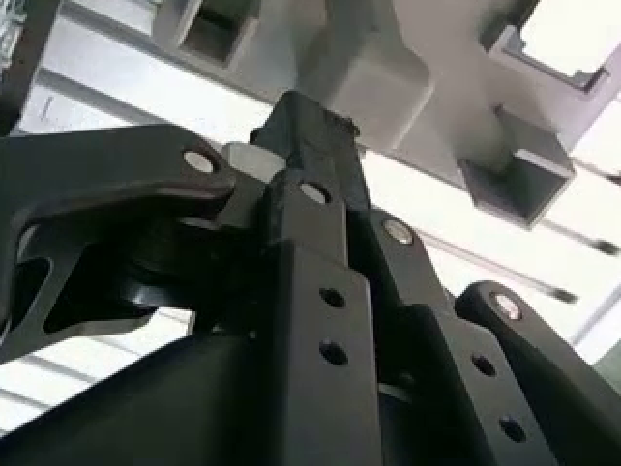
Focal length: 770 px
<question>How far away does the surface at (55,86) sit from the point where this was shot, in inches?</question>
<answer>14.8 inches</answer>
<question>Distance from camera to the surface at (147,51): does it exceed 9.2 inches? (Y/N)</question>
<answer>Y</answer>
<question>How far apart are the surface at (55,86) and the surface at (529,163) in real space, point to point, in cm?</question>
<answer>24.2 centimetres</answer>
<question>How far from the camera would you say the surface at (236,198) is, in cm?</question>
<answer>11.8 centimetres</answer>
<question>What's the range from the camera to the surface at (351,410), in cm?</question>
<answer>7.8 centimetres</answer>
